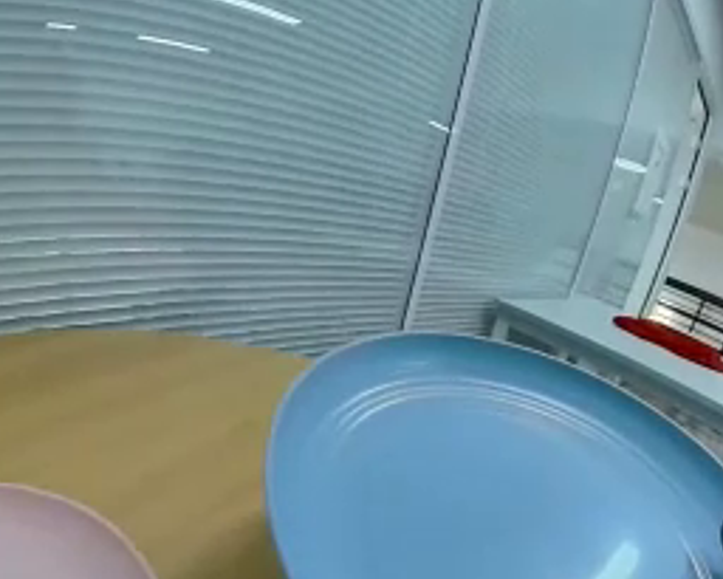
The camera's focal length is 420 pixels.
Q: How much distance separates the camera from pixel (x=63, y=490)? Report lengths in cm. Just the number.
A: 27.3
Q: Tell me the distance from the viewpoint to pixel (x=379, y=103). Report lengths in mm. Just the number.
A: 927
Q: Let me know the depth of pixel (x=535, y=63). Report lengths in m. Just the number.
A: 1.243
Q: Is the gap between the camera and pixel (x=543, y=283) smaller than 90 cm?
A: No.
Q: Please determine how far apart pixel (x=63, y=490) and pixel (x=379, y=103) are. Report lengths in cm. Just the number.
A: 89.7
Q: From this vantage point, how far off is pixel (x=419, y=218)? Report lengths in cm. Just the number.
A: 111.1
